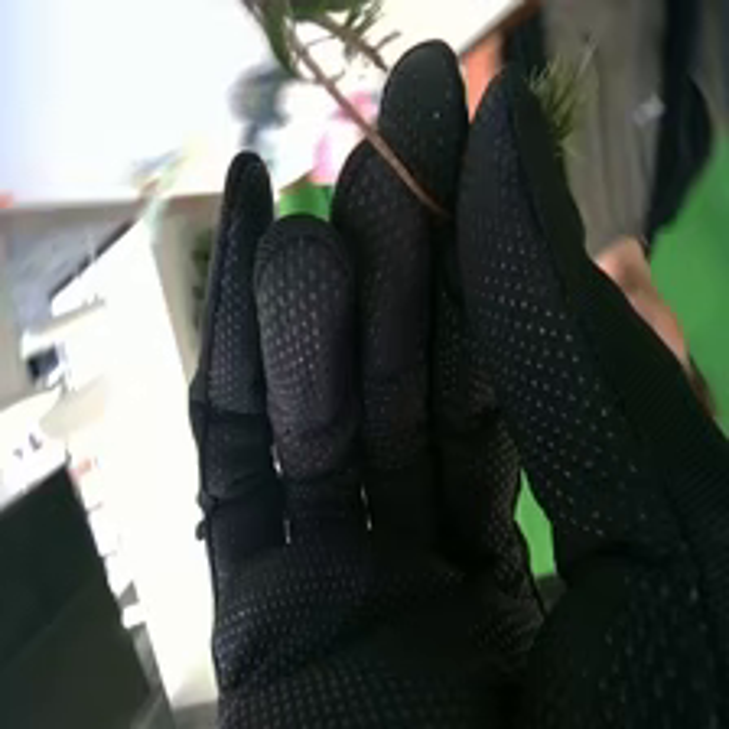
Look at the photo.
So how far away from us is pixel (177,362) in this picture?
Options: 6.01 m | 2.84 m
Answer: 2.84 m
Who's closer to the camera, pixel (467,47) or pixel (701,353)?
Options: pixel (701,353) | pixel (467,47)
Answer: pixel (467,47)
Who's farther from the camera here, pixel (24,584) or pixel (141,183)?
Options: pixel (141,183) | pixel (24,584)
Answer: pixel (24,584)
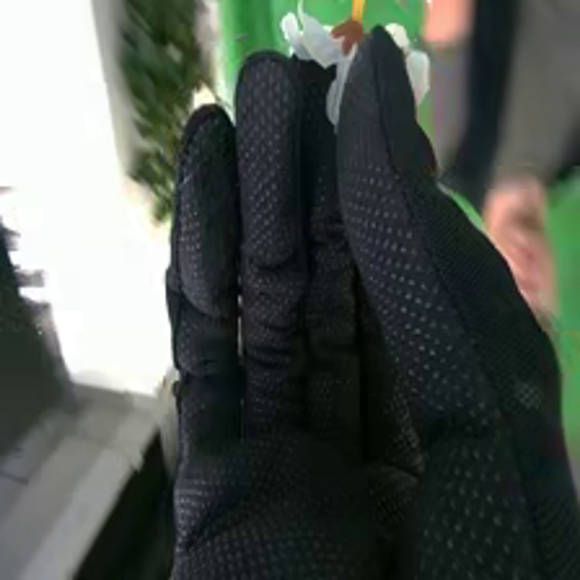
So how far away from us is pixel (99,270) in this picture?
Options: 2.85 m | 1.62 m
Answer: 2.85 m
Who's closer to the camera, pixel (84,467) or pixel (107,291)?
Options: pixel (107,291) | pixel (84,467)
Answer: pixel (84,467)
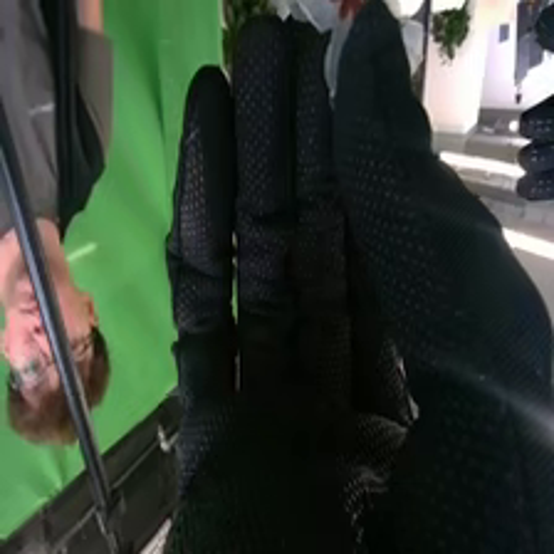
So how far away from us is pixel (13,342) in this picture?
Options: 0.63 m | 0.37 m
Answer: 0.63 m
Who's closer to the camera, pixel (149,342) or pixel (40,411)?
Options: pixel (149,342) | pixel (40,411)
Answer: pixel (40,411)
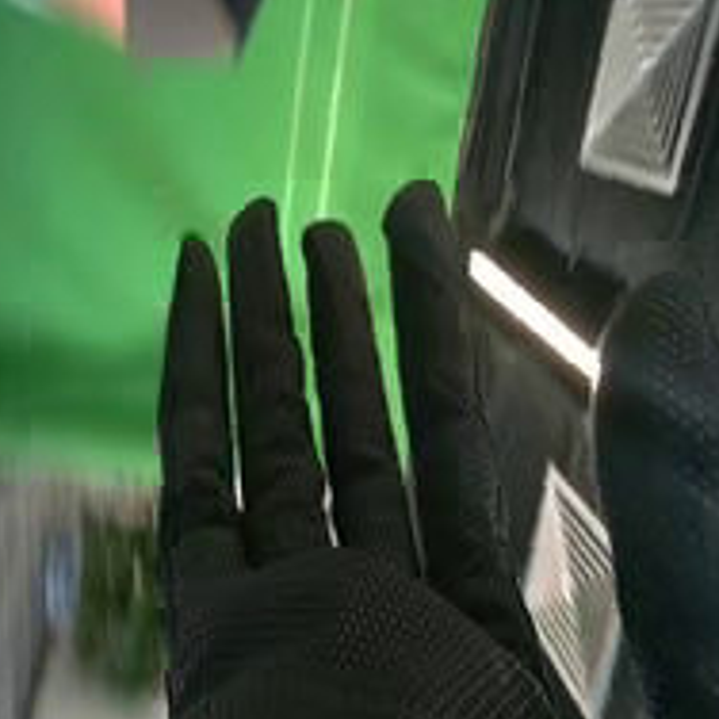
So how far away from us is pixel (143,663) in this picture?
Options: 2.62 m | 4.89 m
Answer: 2.62 m
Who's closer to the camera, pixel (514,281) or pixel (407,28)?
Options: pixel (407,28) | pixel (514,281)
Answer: pixel (407,28)
